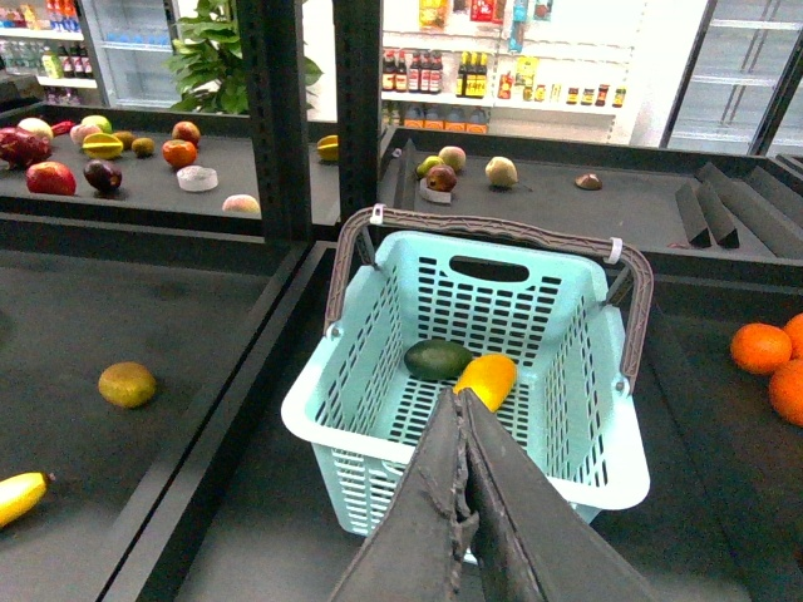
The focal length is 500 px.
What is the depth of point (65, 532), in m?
0.521
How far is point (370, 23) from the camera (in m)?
0.763
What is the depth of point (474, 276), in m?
0.705
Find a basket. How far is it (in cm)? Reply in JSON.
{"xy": [590, 465], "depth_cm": 45.9}
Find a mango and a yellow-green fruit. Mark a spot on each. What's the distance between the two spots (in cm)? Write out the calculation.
Mango: pixel (486, 378), depth ≈ 67.1 cm
Yellow-green fruit: pixel (129, 385), depth ≈ 66.0 cm
Gap across the image ≈ 47.4 cm
Depth gap = 67.1 − 66.0 = 1.1 cm
Straight-line distance = √(gap across the image² + depth gap²) = √(47.4² + 1.1²) = 47.4 cm
